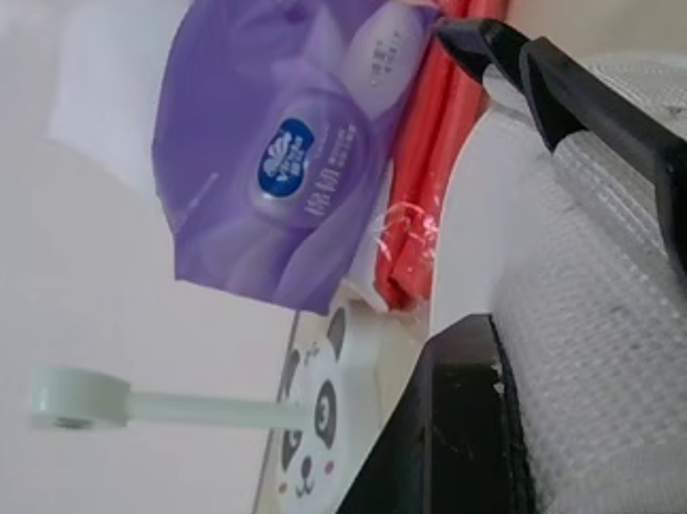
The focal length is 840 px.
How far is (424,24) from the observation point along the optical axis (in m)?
0.295

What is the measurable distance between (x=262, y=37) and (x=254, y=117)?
0.097 ft

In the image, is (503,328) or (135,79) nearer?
(503,328)

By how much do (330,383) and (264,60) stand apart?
5.92 inches

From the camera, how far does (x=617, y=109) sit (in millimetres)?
73

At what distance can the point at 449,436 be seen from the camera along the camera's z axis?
0.210 feet

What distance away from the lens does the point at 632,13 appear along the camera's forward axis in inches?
8.13

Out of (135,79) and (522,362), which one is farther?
(135,79)

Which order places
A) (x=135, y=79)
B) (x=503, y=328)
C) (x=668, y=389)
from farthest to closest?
(x=135, y=79) > (x=503, y=328) > (x=668, y=389)

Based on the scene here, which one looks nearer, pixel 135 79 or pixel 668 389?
pixel 668 389

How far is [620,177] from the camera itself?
72 mm

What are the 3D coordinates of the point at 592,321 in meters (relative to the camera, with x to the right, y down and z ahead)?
(0.020, 0.005, 0.066)

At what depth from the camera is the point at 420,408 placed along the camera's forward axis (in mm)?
68

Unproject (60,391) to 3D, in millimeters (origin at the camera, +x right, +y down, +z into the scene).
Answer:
(-109, 53, 338)

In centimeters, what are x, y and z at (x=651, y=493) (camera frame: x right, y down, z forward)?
(2.0, 1.6, 5.3)

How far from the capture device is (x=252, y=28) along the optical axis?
307 millimetres

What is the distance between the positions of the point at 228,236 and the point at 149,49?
85 mm

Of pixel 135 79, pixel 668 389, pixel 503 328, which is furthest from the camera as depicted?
pixel 135 79

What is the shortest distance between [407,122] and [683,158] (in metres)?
0.247

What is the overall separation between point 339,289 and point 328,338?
0.151ft

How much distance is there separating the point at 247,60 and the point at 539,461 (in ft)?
0.890

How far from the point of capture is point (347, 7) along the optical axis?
29.3 cm

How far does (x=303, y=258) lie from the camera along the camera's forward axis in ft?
1.079
